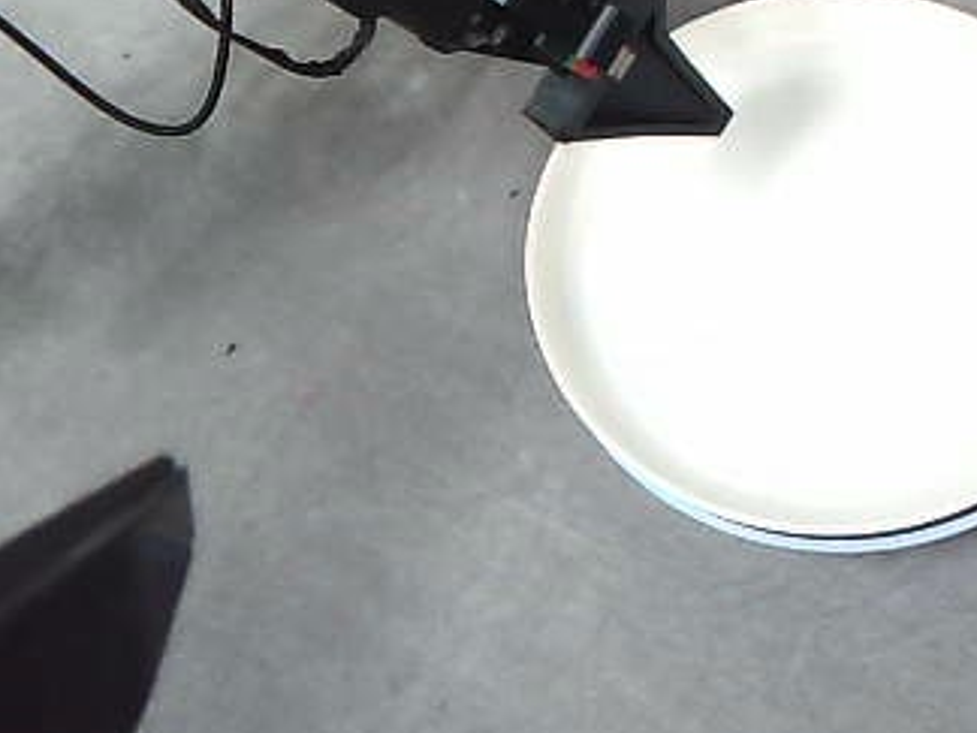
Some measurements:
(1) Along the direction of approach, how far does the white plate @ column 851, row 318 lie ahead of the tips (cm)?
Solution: 31.0
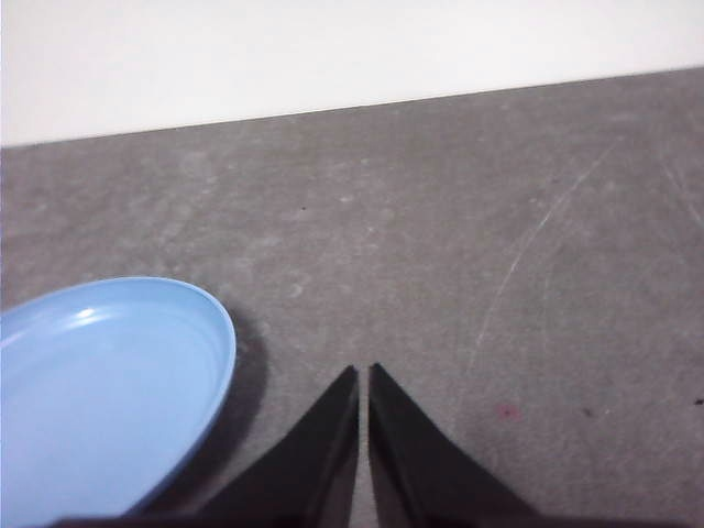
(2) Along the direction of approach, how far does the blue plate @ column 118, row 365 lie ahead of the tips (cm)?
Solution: 16.0
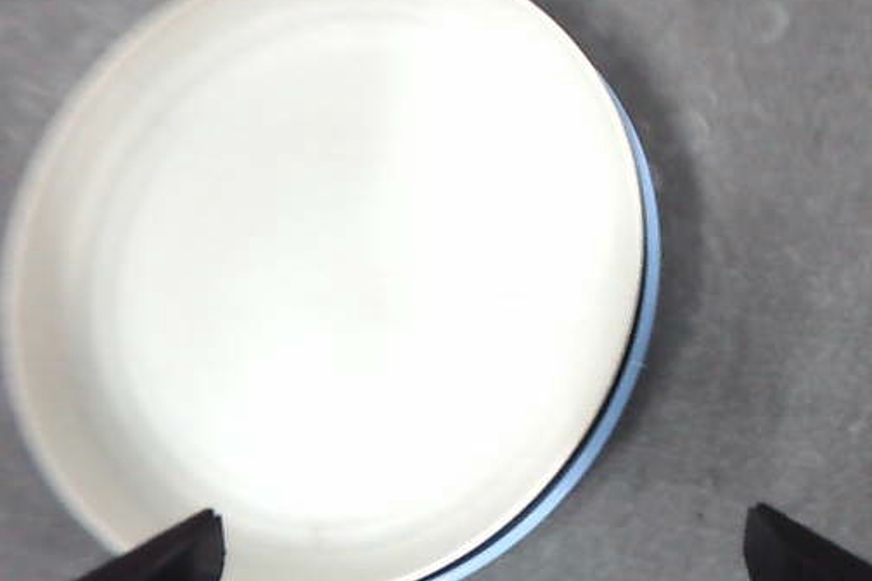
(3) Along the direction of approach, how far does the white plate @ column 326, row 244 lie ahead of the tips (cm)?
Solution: 15.9
